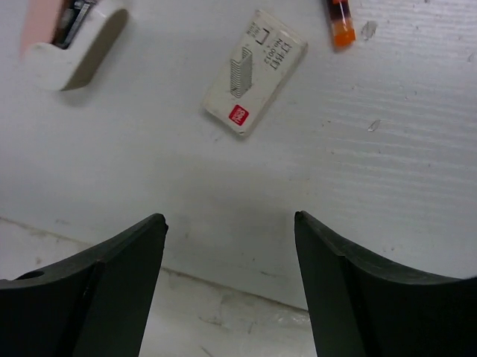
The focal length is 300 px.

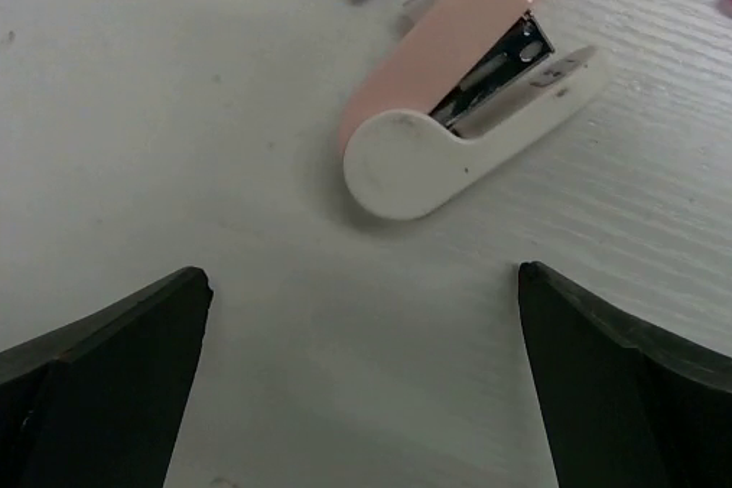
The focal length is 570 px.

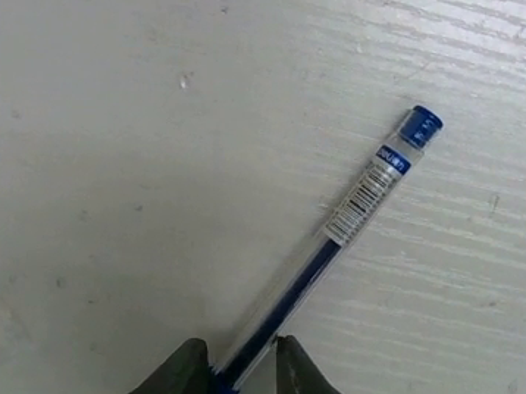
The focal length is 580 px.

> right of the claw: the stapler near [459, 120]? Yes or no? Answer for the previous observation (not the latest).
yes
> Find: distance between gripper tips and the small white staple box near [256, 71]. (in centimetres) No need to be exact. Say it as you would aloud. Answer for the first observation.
seven centimetres
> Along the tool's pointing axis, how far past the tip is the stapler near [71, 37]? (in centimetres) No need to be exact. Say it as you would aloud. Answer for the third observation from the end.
eight centimetres
